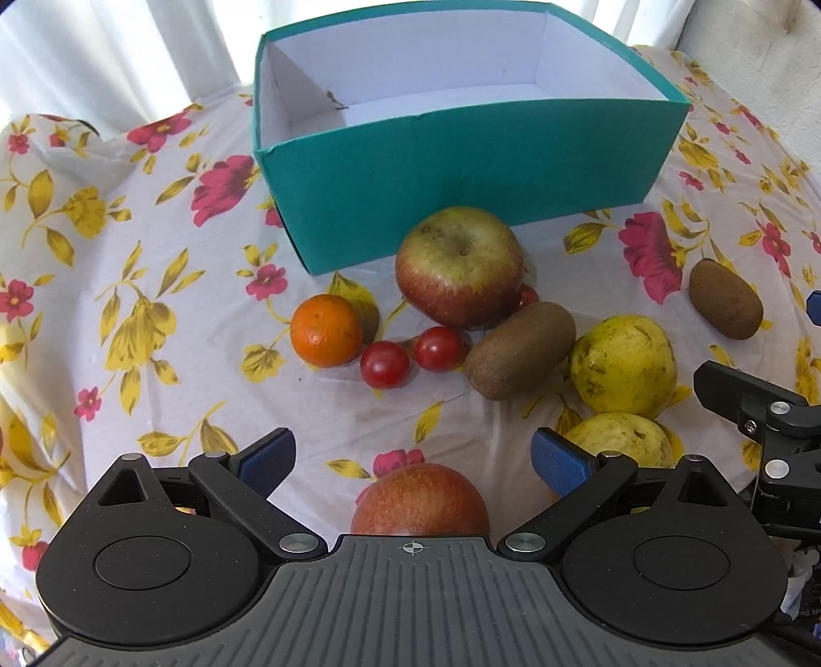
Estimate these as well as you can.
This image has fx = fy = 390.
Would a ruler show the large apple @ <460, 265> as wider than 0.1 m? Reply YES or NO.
NO
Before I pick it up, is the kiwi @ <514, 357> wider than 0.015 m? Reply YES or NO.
YES
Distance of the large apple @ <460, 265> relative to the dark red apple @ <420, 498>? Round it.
0.11 m
